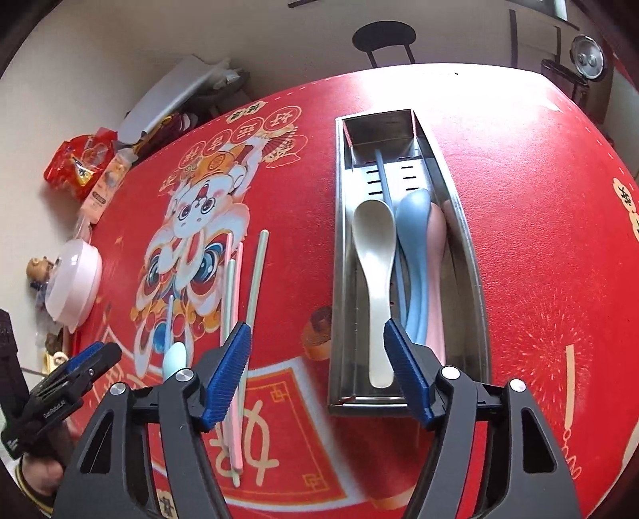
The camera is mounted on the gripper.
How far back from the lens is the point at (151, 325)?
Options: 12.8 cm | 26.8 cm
26.8 cm
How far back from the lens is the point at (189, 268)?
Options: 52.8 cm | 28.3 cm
28.3 cm
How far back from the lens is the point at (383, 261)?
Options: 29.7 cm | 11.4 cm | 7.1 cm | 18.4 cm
18.4 cm
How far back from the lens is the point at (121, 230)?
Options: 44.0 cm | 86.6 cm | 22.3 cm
44.0 cm
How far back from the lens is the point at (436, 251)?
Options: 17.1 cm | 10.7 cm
17.1 cm
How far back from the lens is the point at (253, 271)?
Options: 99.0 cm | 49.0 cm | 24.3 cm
24.3 cm
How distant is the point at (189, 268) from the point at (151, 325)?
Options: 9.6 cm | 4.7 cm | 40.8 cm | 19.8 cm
9.6 cm
